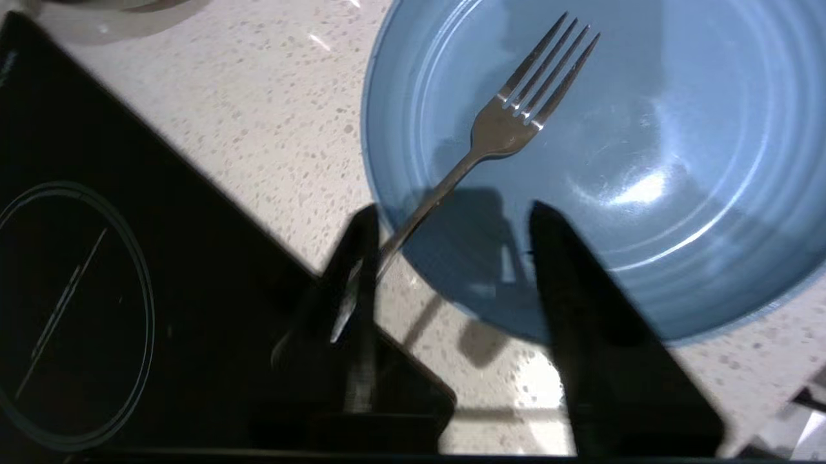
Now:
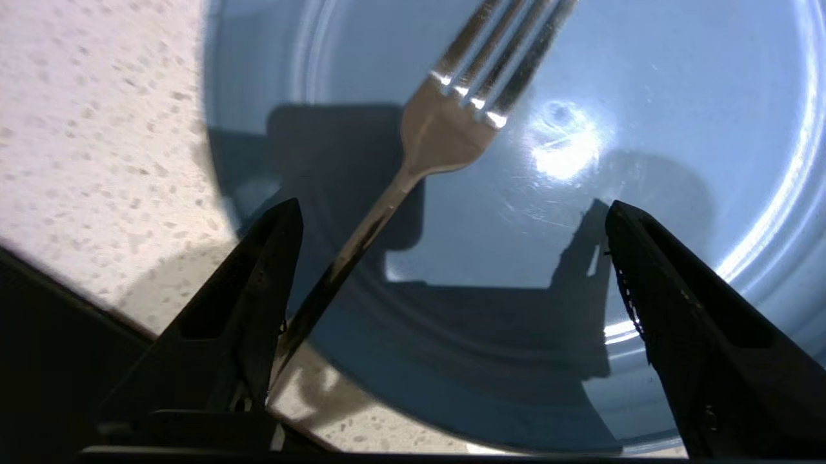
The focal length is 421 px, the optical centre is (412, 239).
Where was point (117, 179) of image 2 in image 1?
[298, 160]
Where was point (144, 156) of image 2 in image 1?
[315, 146]
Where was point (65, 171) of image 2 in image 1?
[270, 154]
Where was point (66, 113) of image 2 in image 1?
[276, 120]
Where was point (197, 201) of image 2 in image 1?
[342, 174]
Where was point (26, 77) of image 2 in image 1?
[260, 100]
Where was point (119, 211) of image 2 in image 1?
[295, 179]
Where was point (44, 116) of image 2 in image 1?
[265, 122]
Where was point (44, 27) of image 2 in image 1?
[274, 72]
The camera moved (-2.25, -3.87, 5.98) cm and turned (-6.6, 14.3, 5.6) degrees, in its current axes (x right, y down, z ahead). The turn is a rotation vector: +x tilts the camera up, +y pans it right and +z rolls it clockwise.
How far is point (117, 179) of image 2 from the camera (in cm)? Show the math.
Match in image 1: (298, 160)
Lens distortion: small
Corrected for the turn = (298, 160) rotated by (6.6, -14.3, -5.6) degrees = (158, 115)
Disparity in y = 115 - 179 = -64 px
Pixels from centre = 115 - 239 = -124 px
Depth = (focal length * move down - pixels from centre * move ahead) / disparity = (421 * (-3.87) - (-124) * 5.98) / (-64) = (-1629.27 - (-741.52)) / (-64) = -887.75 / (-64) = 13.9 cm
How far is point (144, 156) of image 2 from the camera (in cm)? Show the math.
Match in image 1: (315, 146)
Lens distortion: small
Corrected for the turn = (315, 146) rotated by (6.6, -14.3, -5.6) degrees = (176, 98)
Disparity in y = 98 - 156 = -58 px
Pixels from centre = 98 - 239 = -141 px
Depth = (focal length * move down - pixels from centre * move ahead) / disparity = (421 * (-3.87) - (-141) * 5.98) / (-58) = (-1629.27 - (-843.18)) / (-58) = -786.09 / (-58) = 13.6 cm
